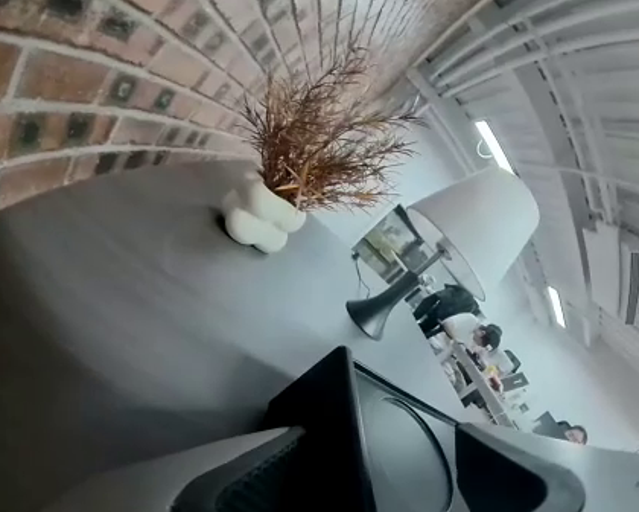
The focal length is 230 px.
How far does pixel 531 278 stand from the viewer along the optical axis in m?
3.069

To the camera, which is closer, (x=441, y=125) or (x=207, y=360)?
(x=207, y=360)

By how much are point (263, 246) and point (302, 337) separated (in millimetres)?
141

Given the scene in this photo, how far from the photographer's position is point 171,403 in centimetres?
11.5

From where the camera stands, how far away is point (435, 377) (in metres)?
0.470

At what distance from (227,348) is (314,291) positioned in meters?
0.208

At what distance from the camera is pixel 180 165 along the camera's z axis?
36.6cm

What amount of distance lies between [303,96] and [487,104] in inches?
126.30

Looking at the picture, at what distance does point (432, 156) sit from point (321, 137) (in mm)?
3620

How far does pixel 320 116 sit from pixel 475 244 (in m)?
0.257

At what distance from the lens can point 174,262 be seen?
0.210 meters

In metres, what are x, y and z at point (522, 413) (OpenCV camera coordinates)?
(1.282, 0.986, 0.881)

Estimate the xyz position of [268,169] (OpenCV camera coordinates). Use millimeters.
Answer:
(-64, -105, 290)

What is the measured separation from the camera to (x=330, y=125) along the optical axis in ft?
0.821

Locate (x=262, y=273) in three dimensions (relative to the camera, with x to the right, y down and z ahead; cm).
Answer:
(-7.4, 2.1, 30.6)

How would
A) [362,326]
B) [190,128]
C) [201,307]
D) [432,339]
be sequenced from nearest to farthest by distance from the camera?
1. [201,307]
2. [362,326]
3. [190,128]
4. [432,339]

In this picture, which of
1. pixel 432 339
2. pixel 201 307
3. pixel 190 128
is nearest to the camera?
pixel 201 307

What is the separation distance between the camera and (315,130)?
25.2cm

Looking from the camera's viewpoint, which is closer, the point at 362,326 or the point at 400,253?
the point at 362,326

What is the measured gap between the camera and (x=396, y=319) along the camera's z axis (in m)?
0.609

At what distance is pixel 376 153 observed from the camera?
0.272m

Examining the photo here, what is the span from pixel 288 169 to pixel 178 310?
0.619 feet

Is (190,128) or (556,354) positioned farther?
(556,354)
